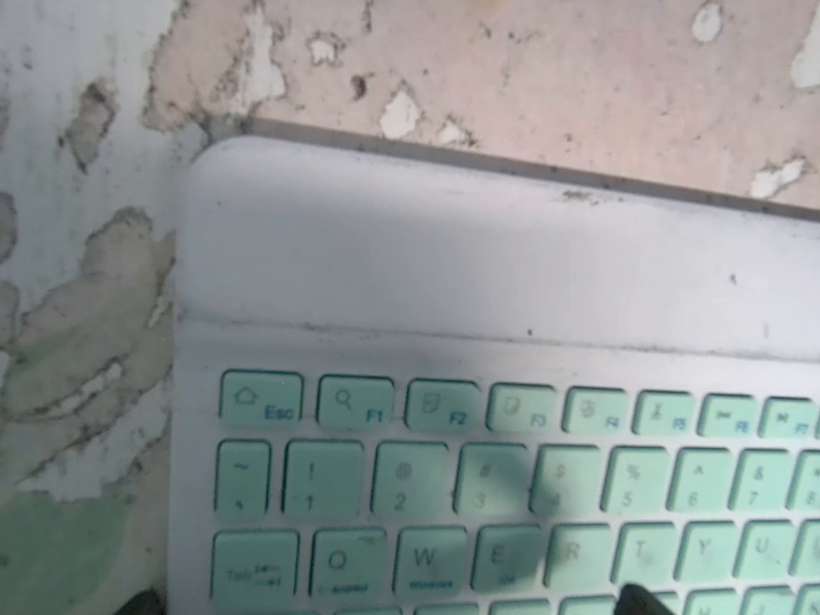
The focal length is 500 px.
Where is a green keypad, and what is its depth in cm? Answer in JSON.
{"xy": [520, 405], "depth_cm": 10.0}
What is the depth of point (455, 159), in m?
0.089
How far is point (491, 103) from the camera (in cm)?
8.9
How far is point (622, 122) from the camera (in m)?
0.094
